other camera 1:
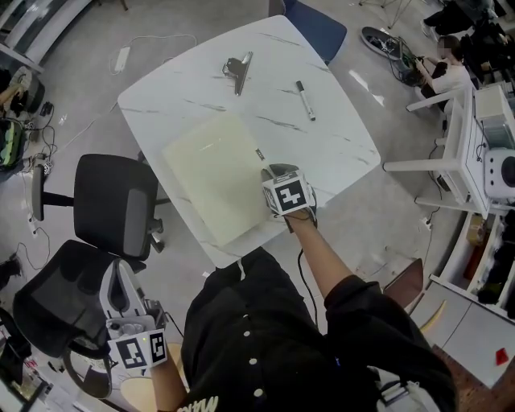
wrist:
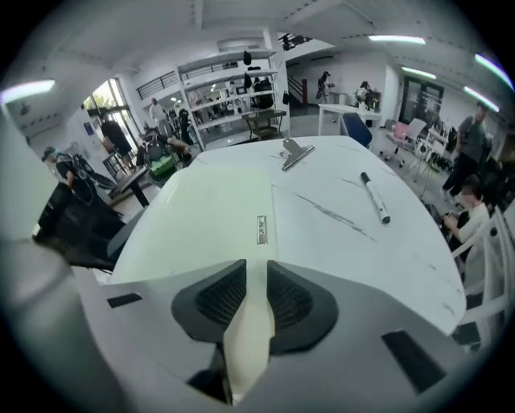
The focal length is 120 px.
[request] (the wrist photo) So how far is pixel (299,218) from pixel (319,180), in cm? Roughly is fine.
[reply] Approx. 12cm.
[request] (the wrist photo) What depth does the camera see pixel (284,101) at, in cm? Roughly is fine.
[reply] Approx. 205cm.
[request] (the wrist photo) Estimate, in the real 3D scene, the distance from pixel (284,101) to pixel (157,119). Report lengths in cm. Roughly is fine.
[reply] Approx. 425cm.
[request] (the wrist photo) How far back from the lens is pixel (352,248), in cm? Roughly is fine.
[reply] Approx. 15cm.
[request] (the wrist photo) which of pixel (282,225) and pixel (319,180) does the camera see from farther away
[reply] Pixel (319,180).
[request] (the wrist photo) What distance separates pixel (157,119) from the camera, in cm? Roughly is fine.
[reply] Approx. 303cm.
